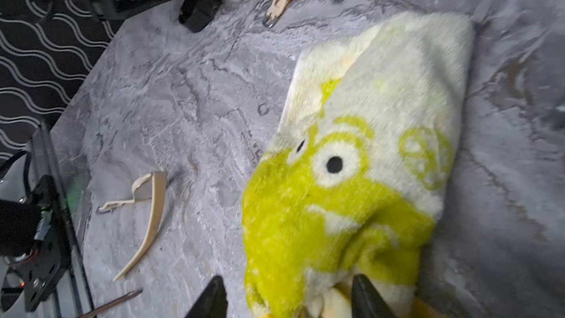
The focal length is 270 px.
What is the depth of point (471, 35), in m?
0.156
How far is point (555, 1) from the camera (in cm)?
16.1
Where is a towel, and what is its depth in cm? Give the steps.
Position in the image: (353, 162)
Opposite edges: (243, 192), (444, 202)
Size in pixels = √((444 - 243)² + (202 - 192)²) = 201 px
True size ≈ 11.0 cm
Depth = focal length × true size / size in pixels = 270 × 11.0 / 201 = 14.8 cm
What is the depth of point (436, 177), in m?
0.130
